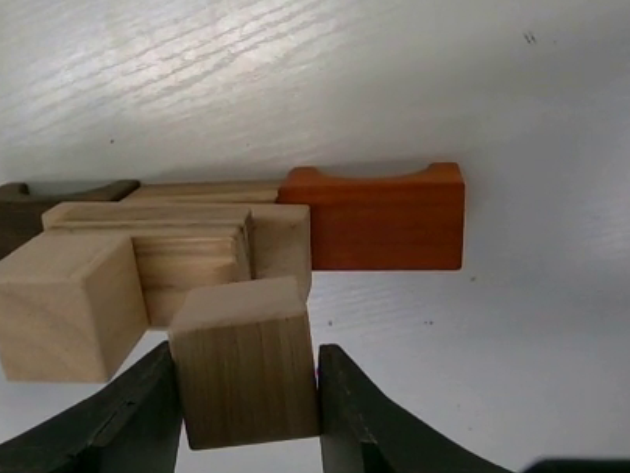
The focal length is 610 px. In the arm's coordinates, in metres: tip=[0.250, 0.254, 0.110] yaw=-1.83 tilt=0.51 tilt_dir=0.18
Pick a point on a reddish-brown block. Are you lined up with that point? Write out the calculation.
Reddish-brown block: at (373, 222)
Where the gripper would land: (250, 358)
Gap right in the image ≈ 0.022 m
Gap up in the image ≈ 0.015 m
Image right, in the arm's axes = (cos(yaw), sin(yaw)) = (cos(-1.83), sin(-1.83)) = (-0.256, -0.967)
Image up, in the arm's axes = (-sin(yaw), cos(yaw)) = (0.967, -0.256)
Move = gap right * image right + gap up * image up = 0.022 * (-0.256, -0.967) + 0.015 * (0.967, -0.256) = (0.009, -0.025) m
Target = tip + move = (0.250, 0.254) + (0.009, -0.025) = (0.259, 0.229) m
Distance to move = sqrt(0.009^2 + (-0.025)^2) = 0.027 m
Lined up (within 0.02 m)? 0.027 >= 0.02, so no
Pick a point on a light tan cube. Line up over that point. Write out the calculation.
Light tan cube: at (64, 308)
Where the gripper would land: (250, 358)
Gap right in the image ≈ -0.043 m
Gap up in the image ≈ 0.013 m
Image right, in the arm's axes = (cos(yaw), sin(yaw)) = (cos(-1.83), sin(-1.83)) = (-0.256, -0.967)
Image up, in the arm's axes = (-sin(yaw), cos(yaw)) = (0.967, -0.256)
Move = gap right * image right + gap up * image up = -0.043 * (-0.256, -0.967) + 0.013 * (0.967, -0.256) = (0.024, 0.038) m
Target = tip + move = (0.250, 0.254) + (0.024, 0.038) = (0.274, 0.292) m
Distance to move = sqrt(0.024^2 + 0.038^2) = 0.045 m
Lined up already (within 0.02 m)? 0.045 >= 0.02, so no
